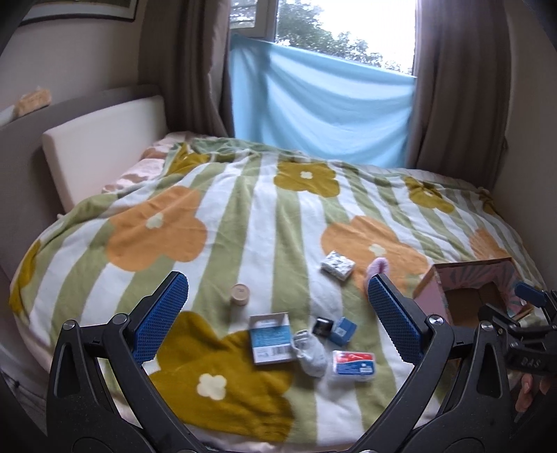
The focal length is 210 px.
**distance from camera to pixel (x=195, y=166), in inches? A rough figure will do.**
Roughly 26 inches.

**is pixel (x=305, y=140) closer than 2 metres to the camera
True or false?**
True.

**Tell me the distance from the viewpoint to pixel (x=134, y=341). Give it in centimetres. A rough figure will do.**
Roughly 6 centimetres.

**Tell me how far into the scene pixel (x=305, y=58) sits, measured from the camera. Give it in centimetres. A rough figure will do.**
Roughly 95 centimetres.

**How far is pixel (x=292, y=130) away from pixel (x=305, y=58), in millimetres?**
Roughly 442 millimetres.

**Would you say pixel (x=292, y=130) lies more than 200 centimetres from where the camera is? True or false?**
False.

